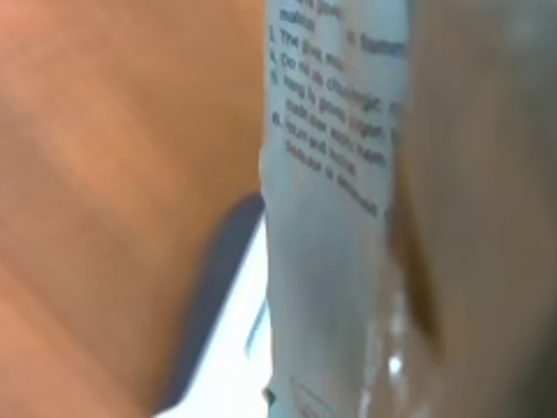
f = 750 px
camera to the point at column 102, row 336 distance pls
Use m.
Close to 0.367 metres.
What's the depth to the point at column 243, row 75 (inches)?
Roughly 17.0 inches from the viewpoint.
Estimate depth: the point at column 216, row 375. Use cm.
Estimated at 32.2 centimetres.
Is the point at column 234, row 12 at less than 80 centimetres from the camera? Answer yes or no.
yes
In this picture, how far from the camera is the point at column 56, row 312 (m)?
About 0.357 metres.
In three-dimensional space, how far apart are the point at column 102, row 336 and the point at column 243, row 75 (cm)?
approx 15.9 centimetres
